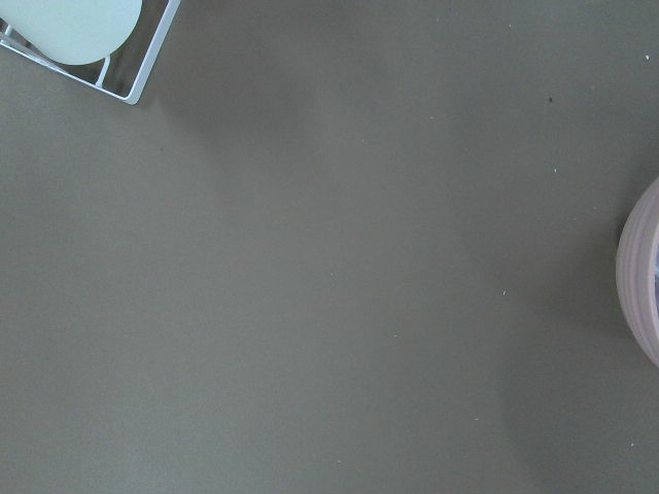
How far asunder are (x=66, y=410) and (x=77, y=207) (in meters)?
0.158

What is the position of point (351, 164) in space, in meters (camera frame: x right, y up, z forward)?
(0.017, 0.066, 0.367)

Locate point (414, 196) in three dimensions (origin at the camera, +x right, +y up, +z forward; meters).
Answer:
(0.065, 0.041, 0.368)

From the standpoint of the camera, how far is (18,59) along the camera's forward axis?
0.364m

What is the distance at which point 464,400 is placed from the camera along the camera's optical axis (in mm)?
374

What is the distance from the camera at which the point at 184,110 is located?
1.200ft

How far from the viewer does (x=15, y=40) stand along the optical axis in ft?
1.142

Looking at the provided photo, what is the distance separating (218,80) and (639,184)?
33.3cm

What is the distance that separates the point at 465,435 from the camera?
37.5 centimetres

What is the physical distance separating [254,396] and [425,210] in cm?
19.6

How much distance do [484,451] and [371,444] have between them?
8.9cm

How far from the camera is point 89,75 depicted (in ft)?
1.179

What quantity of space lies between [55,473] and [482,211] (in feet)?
1.286

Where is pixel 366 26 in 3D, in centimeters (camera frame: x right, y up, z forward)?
(2.7, 17.0, 36.4)

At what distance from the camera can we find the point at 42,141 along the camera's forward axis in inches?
14.41

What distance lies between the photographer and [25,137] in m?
0.366

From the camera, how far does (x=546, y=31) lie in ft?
1.194

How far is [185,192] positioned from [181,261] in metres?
0.053
